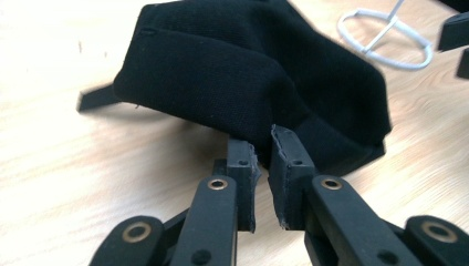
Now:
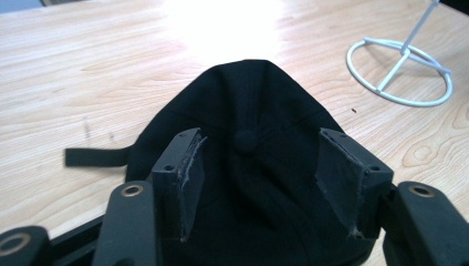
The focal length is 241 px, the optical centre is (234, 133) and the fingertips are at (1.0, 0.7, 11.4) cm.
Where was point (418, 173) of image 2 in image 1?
[398, 117]
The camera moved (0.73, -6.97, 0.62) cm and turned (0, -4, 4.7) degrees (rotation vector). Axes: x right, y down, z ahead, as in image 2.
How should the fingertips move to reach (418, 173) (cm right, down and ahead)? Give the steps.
Match in image 1: (398, 117)
Lens distortion: small
Corrected for the turn = (398, 117) rotated by (0, 4, -4.7) degrees = (422, 101)
Disparity in y = 101 - 173 = -72 px
Pixels from centre = 101 - 133 = -32 px
Depth = (focal length * move down - pixels from centre * move ahead) / disparity = (241 * (-6.97) - (-32) * 0.62) / (-72) = (-1679.77 - (-19.84)) / (-72) = -1659.93 / (-72) = 23.1 cm
Right of the camera ~ 17.9 cm
Down from the camera ~ 3.9 cm
Offset = (right, down, depth) - fingertips = (17.9, 3.9, 23.1) - (1.0, 0.7, 11.4) = (16.9, 3.2, 11.7) cm
Between the fingers? no
